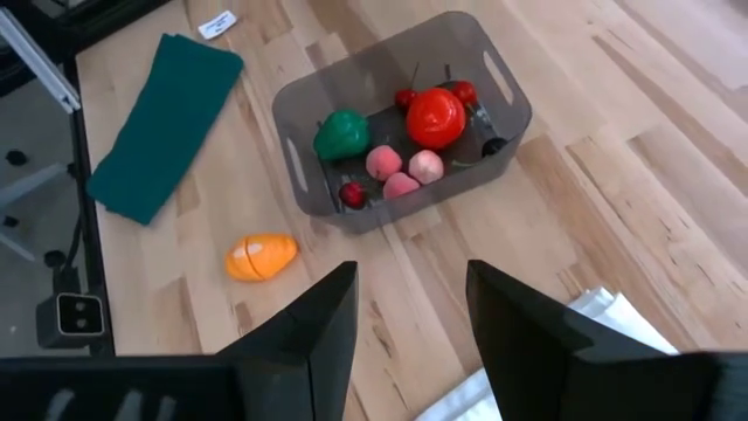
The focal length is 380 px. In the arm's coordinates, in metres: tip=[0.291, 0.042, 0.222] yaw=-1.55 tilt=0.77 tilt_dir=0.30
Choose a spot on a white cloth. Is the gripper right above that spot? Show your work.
White cloth: at (469, 402)
Going straight down, the gripper lands at: (467, 332)
Offset right in the image ~ -0.002 m
Offset up in the image ~ -0.052 m
Image right, in the arm's axes = (cos(yaw), sin(yaw)) = (cos(-1.55), sin(-1.55)) = (0.021, -1.000)
Image up, in the arm's axes = (-sin(yaw), cos(yaw)) = (1.000, 0.021)
Move = offset right * image right + offset up * image up = -0.002 * (0.021, -1.000) + (-0.052) * (1.000, 0.021) = (-0.052, 0.001) m
New position = tip + move = (0.291, 0.042) + (-0.052, 0.001) = (0.239, 0.043) m
Length of the move = sqrt((-0.052)**2 + 0.001**2) = 0.052 m
Lined up (within 0.02 m)? 0.052 >= 0.02, so no
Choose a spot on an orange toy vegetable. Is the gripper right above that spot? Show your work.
Orange toy vegetable: at (435, 121)
Going straight down, the gripper lands at: (467, 332)
Offset right in the image ~ -0.011 m
Offset up in the image ~ 0.181 m
Image right, in the arm's axes = (cos(yaw), sin(yaw)) = (cos(-1.55), sin(-1.55)) = (0.021, -1.000)
Image up, in the arm's axes = (-sin(yaw), cos(yaw)) = (1.000, 0.021)
Move = offset right * image right + offset up * image up = -0.011 * (0.021, -1.000) + 0.181 * (1.000, 0.021) = (0.181, 0.015) m
New position = tip + move = (0.291, 0.042) + (0.181, 0.015) = (0.472, 0.057) m
Length of the move = sqrt(0.181**2 + 0.015**2) = 0.182 m
Lined up (within 0.02 m)? 0.182 >= 0.02, so no
